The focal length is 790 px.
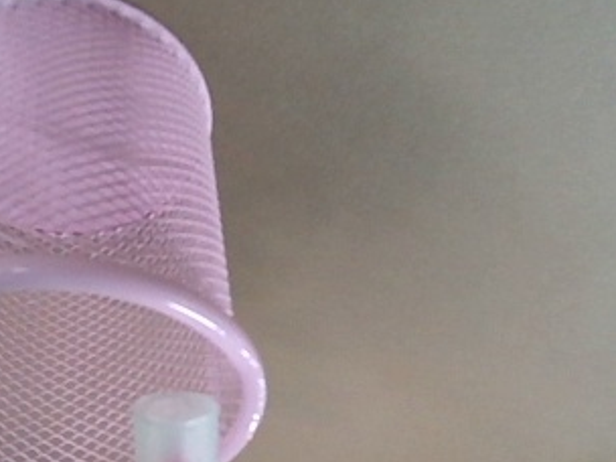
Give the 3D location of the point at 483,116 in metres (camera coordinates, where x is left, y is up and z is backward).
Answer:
(-0.052, 0.033, -0.249)

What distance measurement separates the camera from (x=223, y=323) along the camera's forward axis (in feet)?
0.486

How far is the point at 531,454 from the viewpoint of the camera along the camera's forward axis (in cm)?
42.9

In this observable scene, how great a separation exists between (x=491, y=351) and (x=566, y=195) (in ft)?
0.299

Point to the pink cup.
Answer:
[51,294]

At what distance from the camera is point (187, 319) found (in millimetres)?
143

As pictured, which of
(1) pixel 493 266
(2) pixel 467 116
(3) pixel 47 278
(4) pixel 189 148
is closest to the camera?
(3) pixel 47 278

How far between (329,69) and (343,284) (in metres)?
0.095

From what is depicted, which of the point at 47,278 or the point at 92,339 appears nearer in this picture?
the point at 47,278

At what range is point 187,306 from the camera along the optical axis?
0.466ft

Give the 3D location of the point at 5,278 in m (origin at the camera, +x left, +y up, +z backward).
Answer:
(0.051, -0.008, -0.128)

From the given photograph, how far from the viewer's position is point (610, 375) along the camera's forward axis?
1.239ft

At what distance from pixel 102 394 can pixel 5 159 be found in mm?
73

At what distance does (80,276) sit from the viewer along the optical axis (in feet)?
0.428

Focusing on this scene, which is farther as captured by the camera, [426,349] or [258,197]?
[426,349]

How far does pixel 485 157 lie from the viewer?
26.1cm

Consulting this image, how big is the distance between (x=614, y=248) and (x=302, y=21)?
0.529 ft

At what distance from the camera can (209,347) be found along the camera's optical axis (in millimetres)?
167
